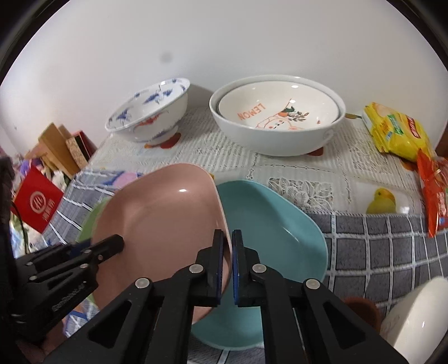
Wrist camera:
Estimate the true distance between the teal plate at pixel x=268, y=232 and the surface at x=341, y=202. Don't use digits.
Four inches.
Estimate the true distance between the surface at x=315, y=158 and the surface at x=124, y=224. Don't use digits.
Ten inches.
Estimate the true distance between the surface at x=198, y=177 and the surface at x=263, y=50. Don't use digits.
Eleven inches.
